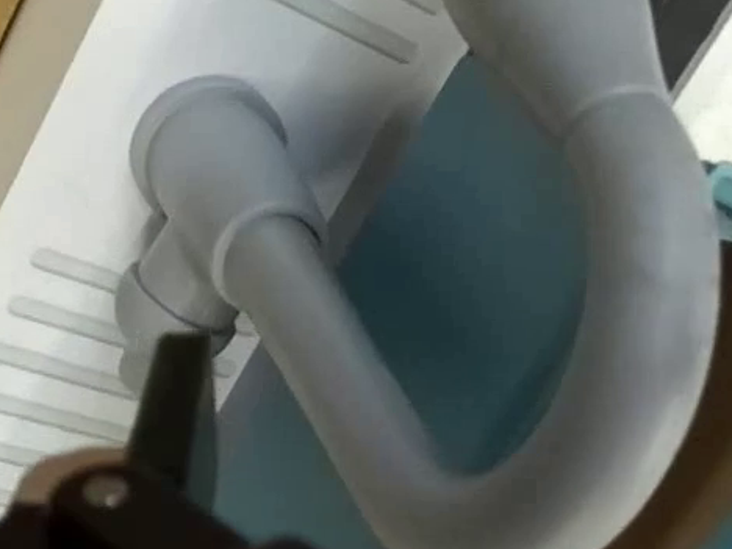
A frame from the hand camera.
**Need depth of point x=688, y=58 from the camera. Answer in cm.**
Point x=688, y=58 sits about 28.4 cm away.

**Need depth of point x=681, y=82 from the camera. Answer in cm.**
Point x=681, y=82 sits about 28.5 cm away.

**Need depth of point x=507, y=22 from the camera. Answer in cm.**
Point x=507, y=22 sits about 20.2 cm away.

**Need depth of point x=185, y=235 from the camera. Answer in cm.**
Point x=185, y=235 sits about 31.2 cm away.

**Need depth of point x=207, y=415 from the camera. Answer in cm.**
Point x=207, y=415 sits about 13.6 cm away.

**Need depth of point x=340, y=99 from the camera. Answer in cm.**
Point x=340, y=99 sits about 36.5 cm away.

